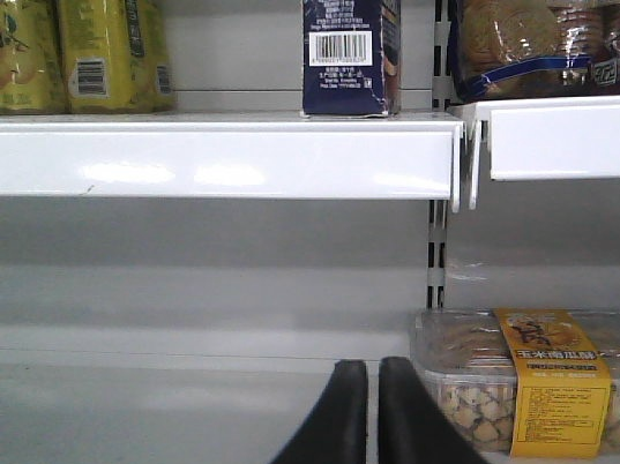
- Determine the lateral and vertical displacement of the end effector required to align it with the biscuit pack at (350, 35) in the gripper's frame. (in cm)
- 0.8 centimetres left, then 7.3 centimetres up
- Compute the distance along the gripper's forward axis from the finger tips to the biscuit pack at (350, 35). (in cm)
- 20.0 centimetres
